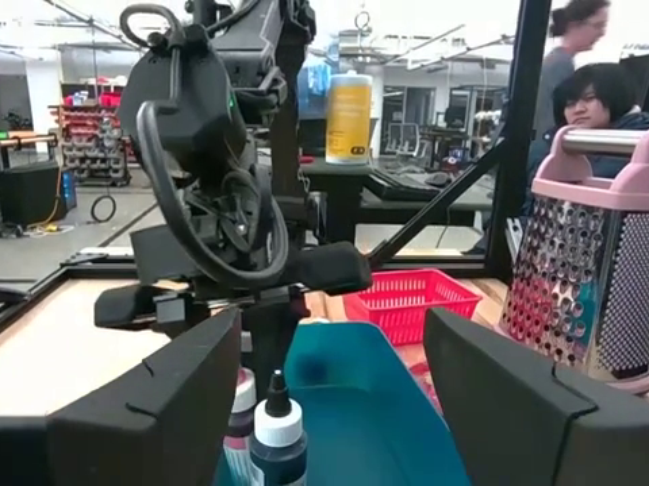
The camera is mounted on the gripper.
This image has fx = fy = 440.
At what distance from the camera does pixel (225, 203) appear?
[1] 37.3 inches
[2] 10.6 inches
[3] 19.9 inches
2
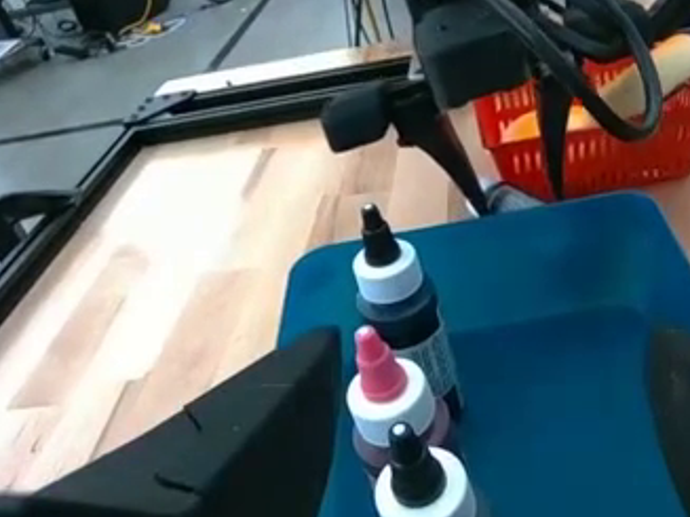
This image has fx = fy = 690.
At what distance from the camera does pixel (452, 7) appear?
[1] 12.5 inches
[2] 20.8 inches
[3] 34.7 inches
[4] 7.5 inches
1
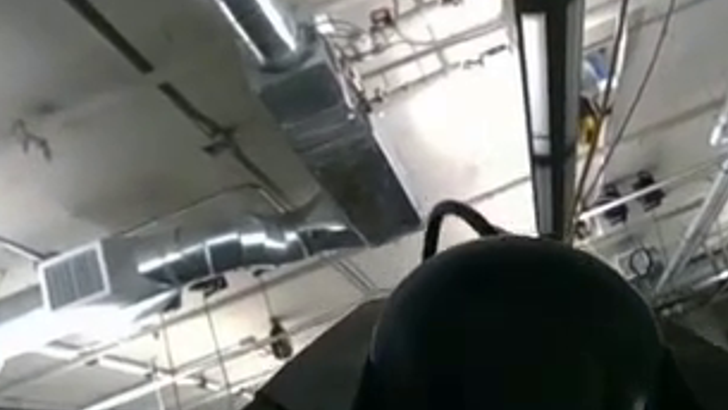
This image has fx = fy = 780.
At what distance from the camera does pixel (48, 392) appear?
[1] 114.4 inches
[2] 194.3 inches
2
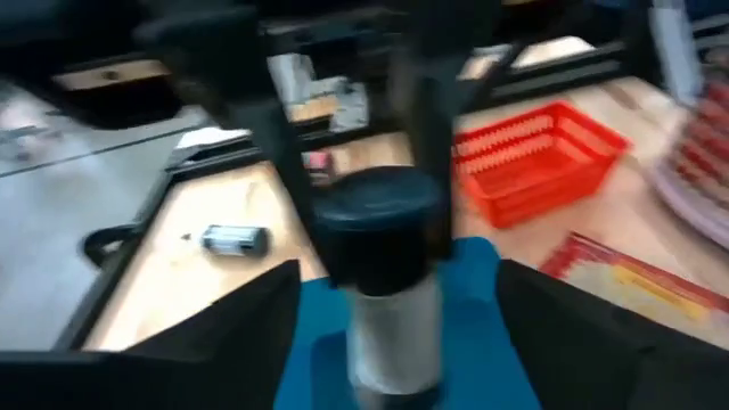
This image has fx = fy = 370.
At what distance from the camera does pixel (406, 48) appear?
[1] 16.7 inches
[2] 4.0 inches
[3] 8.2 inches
2
